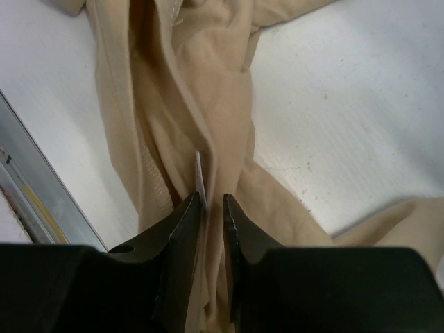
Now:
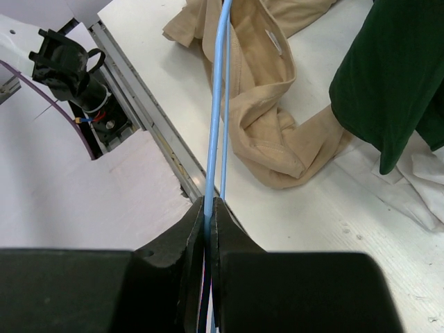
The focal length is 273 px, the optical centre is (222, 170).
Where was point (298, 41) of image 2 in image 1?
[343, 29]
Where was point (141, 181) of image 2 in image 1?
out of view
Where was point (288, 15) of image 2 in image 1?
out of view
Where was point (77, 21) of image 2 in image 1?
out of view
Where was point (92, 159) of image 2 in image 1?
out of view
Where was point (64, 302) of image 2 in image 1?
on the gripper
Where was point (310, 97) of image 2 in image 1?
[367, 164]
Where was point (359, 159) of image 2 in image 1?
out of view
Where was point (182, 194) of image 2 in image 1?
out of view
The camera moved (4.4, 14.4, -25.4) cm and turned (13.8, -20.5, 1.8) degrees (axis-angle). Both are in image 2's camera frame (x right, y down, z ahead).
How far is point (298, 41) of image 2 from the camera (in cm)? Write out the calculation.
Same point in image 1: (343, 29)
Lens distortion: small
With the camera's turn undone = (343, 29) rotated by (-13.8, 20.5, -1.8) degrees = (461, 75)
Parallax in x = 461 - 298 = 163 px
Pixels from centre = 461 - 222 = 239 px
Depth = (focal length × move right - pixels from centre × move ahead) / parallax = (273 × 4.4 - 239 × (-25.4)) / 163 = (1201.2 - (-6070.6)) / 163 = 7271.8 / 163 = 44.6 cm
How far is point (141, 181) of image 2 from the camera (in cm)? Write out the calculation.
Same point in image 1: out of view, so can't triangulate
Estimated depth ≈ 45.3 cm
